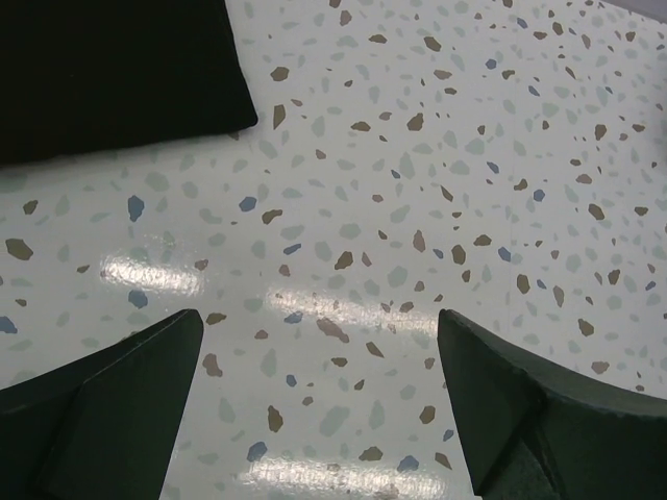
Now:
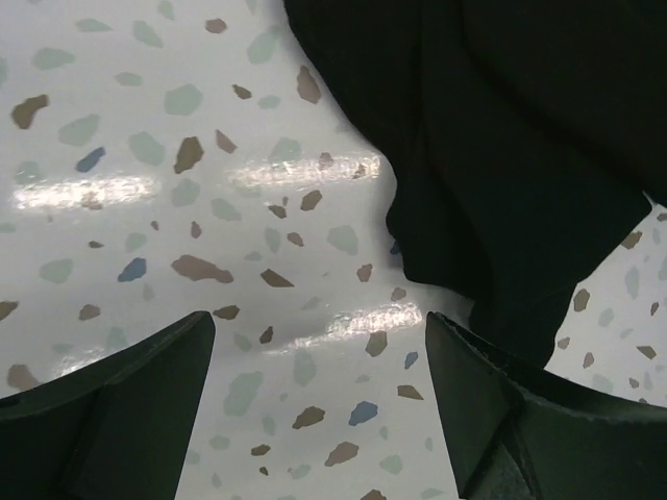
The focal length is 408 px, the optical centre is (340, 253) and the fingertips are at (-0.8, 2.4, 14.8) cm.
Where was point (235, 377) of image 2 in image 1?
[331, 407]
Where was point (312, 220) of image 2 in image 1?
[404, 319]
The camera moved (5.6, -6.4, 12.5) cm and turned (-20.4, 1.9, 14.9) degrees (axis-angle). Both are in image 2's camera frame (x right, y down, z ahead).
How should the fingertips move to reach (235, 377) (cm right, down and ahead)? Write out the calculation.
Match in image 1: (331, 407)
Lens distortion: small
Corrected for the turn = (331, 407) rotated by (20.4, -1.9, -14.9) degrees = (338, 256)
Disparity in y = 256 − 377 = -121 px
Pixels from centre = 256 − 253 = 3 px
Depth = (focal length × move down − pixels from centre × move ahead) ÷ disparity = (408 × (-6.4) − 3 × 12.5) ÷ (-121) = (-2611.2 − 37.5) ÷ (-121) = -2648.7 ÷ (-121) = 21.9 cm
Right of the camera = (x − centre x) × depth ÷ focal length = (235 − 340) × 21.9 ÷ 408 = -5.6 cm
Down from the camera = (y − centre y) × depth ÷ focal length = (377 − 253) × 21.9 ÷ 408 = 6.7 cm
Offset = (right, down, depth) − fingertips = (-5.6, 6.7, 21.9) − (-0.8, 2.4, 14.8) = (-4.8, 4.3, 7.1) cm
Between the fingers? no
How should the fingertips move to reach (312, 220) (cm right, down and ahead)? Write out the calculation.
Match in image 1: (404, 319)
Lens distortion: small
Corrected for the turn = (404, 319) rotated by (20.4, -1.9, -14.9) degrees = (387, 157)
Disparity in x = 387 − 312 = 75 px
Pixels from centre = 387 − 340 = 47 px
Depth = (focal length × move right − pixels from centre × move ahead) ÷ disparity = (408 × 5.6 − 47 × 12.5) ÷ 75 = (2284.8 − 587.5) ÷ 75 = 1697.3 ÷ 75 = 22.6 cm
Right of the camera = (x − centre x) × depth ÷ focal length = (312 − 340) × 22.6 ÷ 408 = -1.6 cm
Down from the camera = (y − centre y) × depth ÷ focal length = (220 − 253) × 22.6 ÷ 408 = -1.8 cm
Offset = (right, down, depth) − fingertips = (-1.6, -1.8, 22.6) − (-0.8, 2.4, 14.8) = (-0.8, -4.2, 7.8) cm
Between the fingers? no
